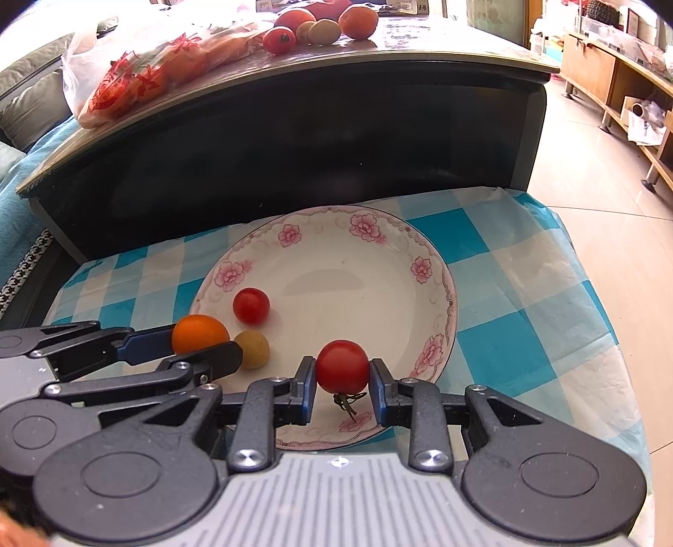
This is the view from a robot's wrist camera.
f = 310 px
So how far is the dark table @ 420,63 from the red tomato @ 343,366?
0.196 metres
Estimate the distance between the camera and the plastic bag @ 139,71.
0.186 metres
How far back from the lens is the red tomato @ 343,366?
0.132 metres
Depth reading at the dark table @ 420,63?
0.165 metres
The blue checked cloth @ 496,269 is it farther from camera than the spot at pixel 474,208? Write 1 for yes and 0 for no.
0
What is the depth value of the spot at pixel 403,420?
0.095 metres
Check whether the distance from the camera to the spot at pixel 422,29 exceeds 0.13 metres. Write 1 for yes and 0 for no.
1
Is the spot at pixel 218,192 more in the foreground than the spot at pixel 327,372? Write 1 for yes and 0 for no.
0
